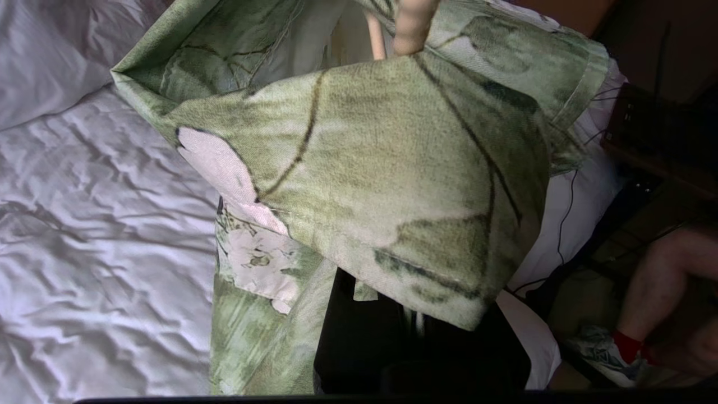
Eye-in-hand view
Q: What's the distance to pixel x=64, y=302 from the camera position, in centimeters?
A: Depth: 48.6 centimeters.
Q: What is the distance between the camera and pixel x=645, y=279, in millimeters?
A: Its depth is about 1115 millimeters.
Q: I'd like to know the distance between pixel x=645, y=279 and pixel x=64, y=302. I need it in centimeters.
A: About 144.4 centimeters, straight-line.
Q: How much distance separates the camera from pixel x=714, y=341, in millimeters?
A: I'd estimate 881 millimeters.
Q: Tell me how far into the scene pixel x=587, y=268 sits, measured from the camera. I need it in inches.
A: That's 61.2 inches.
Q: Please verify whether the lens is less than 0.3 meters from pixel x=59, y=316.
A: no
